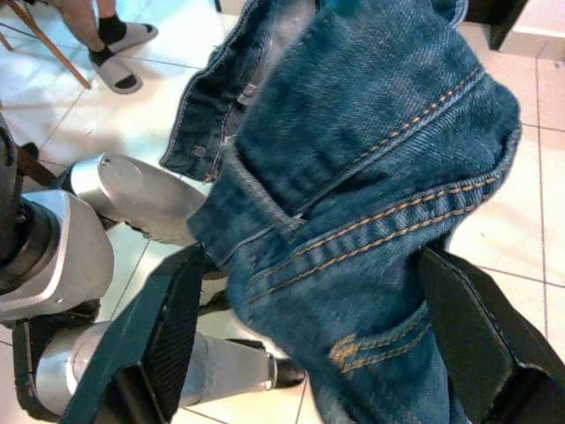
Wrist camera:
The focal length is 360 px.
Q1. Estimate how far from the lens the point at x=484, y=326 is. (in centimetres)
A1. I'd say 7.7cm.

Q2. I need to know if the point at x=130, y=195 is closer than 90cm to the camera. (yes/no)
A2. yes

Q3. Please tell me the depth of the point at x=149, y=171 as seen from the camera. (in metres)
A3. Roughly 0.437m.

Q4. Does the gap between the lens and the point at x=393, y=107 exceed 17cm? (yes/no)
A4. no

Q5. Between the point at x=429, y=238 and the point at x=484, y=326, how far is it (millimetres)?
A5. The distance is about 34mm.

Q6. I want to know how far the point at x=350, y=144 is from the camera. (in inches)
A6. About 4.5in from the camera.

